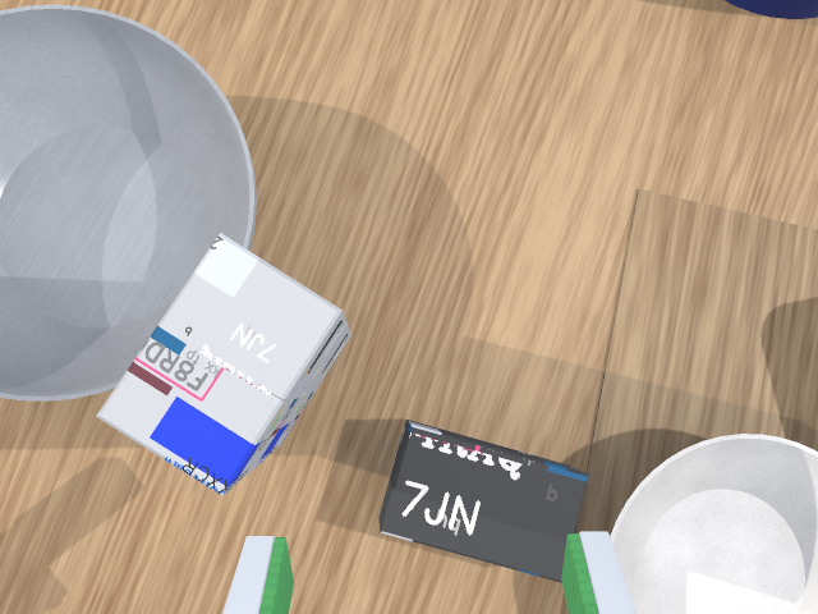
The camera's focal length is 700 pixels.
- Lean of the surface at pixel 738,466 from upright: 46 deg
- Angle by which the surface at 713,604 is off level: 0 deg
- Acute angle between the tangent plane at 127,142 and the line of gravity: 90 deg
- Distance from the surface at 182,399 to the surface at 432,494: 10.9 cm
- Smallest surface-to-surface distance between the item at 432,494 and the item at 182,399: 3.4 cm
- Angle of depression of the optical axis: 84 deg
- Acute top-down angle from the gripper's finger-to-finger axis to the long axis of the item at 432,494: 17 deg
